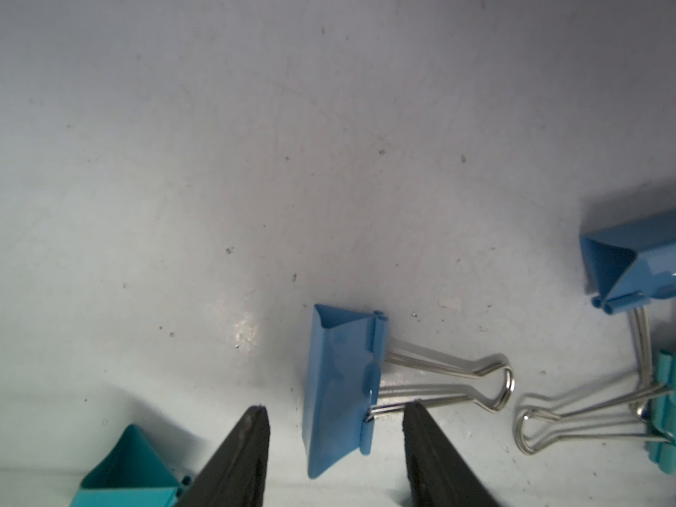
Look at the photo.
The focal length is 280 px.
Report the depth value at the table near (x=245, y=334). (in inches) Leave out the unit.
Answer:
3.9
Give the depth of the blue clip near (x=340, y=385) relative to the camera. (in inches) Leave out the unit.
Answer:
3.7
depth from camera for the spot at pixel (x=155, y=323)
(in inches) Leave out the unit.
Answer:
3.8
How far does the spot at pixel (x=418, y=69) lie from the point of view of this shot (inches)? Leave out the unit.
Answer:
3.4
Need depth of the spot at pixel (x=109, y=451) from the camera. (in inches) Leave out the unit.
Answer:
4.1
Measure the table near (x=245, y=334) to the spot at pixel (x=418, y=69), straight line. (in inches) Leave out the unit.
Answer:
3.9
Tell me how far into the scene the spot at pixel (x=267, y=288) sits, measured from the camera. (in inches) Leave out the unit.
Answer:
3.8
Looking at this photo, what's the depth of the spot at pixel (x=322, y=170) (inches)? Leave out the unit.
Answer:
3.6
